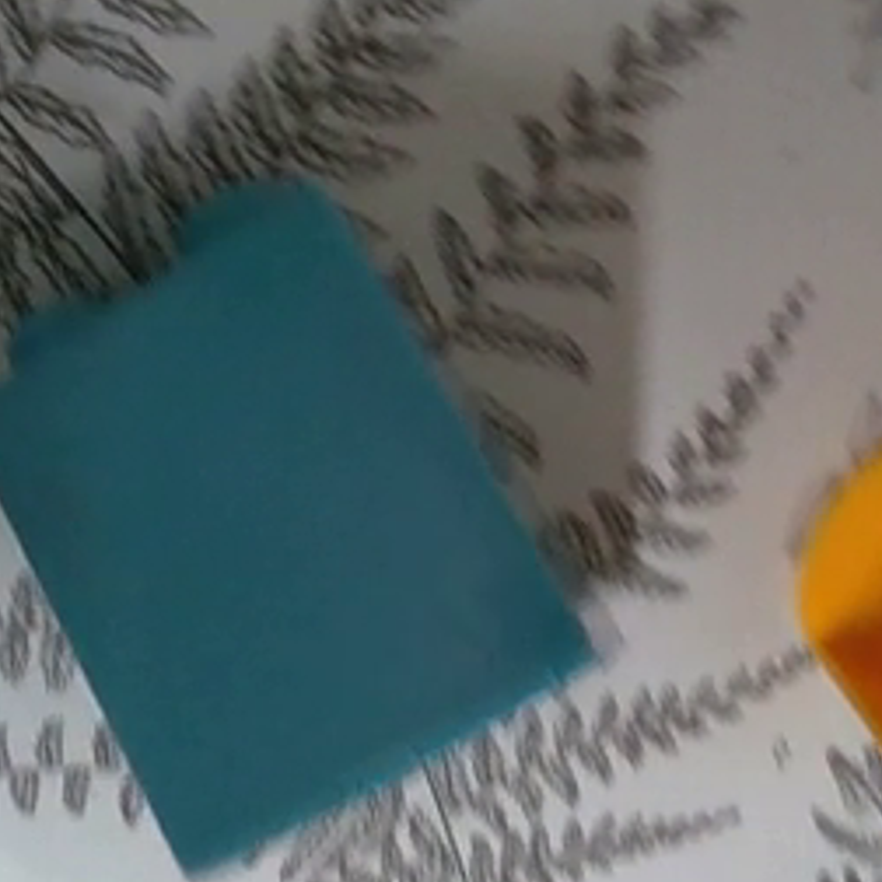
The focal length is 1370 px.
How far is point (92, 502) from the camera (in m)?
0.099
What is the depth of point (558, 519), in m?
0.132
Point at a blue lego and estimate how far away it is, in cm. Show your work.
Location: (292, 575)
Endpoints: (129, 295), (396, 771)
Size in pixels = √((396 - 129)² + (771 - 295)²) = 546 px
Real size ≈ 4.0 cm
Distance = focal length · real size / size in pixels = 1370 · 4.0 / 546 = 10.0 cm
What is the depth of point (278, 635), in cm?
9.4
